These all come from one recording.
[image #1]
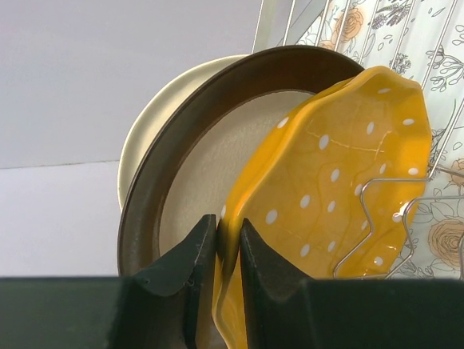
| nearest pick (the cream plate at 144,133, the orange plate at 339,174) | the orange plate |
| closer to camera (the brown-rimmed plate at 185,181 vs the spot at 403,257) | the brown-rimmed plate at 185,181 |
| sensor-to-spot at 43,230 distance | 35.9 cm |
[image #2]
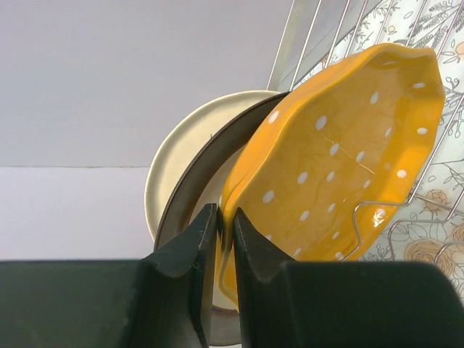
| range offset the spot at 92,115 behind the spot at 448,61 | 9.5 cm |
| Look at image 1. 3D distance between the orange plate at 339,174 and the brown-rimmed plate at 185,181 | 9.9 cm |
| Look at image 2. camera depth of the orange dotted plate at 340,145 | 19.1 cm |
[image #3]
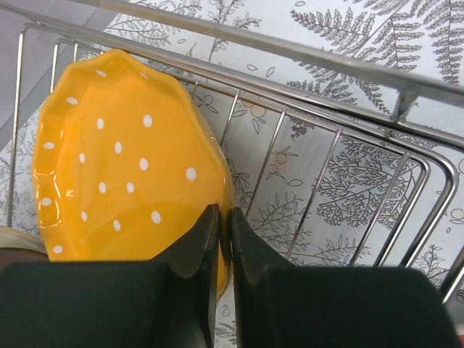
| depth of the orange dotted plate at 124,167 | 16.8 cm |
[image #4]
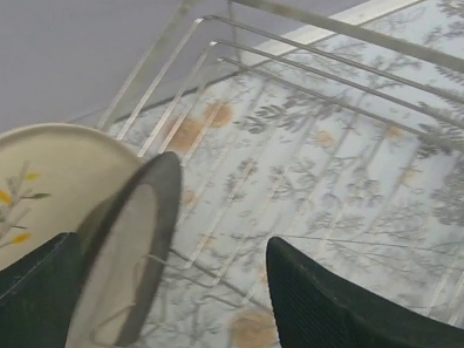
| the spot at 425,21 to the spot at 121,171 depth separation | 8.4 cm |
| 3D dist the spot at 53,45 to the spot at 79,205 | 15.5 cm |
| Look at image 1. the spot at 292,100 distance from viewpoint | 19.8 cm |
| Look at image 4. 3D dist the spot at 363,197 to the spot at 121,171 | 21.3 cm |
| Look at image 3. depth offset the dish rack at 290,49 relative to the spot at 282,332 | 13.0 cm |
